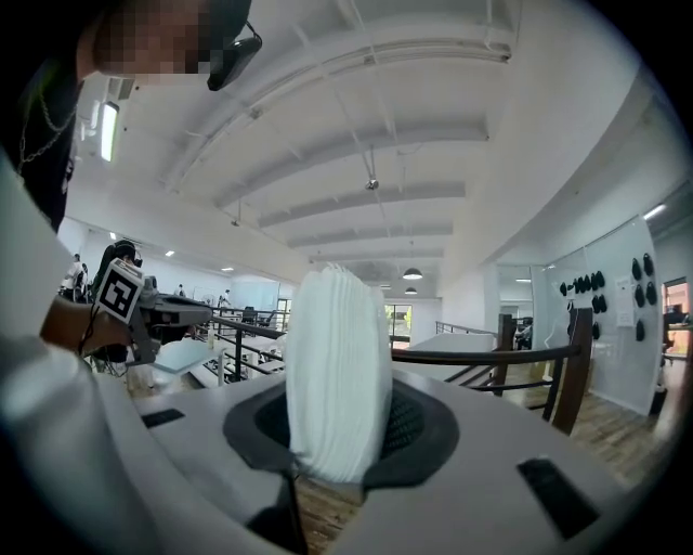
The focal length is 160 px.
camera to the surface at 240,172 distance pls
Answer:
approx. 2.46 m
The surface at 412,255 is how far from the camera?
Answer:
approx. 5.46 m
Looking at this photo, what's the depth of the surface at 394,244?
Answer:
approx. 5.15 m
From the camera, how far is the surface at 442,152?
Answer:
approx. 1.87 m
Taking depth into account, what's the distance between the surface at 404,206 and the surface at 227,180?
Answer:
approx. 3.83 m
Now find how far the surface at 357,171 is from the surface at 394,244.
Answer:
approx. 2.96 m
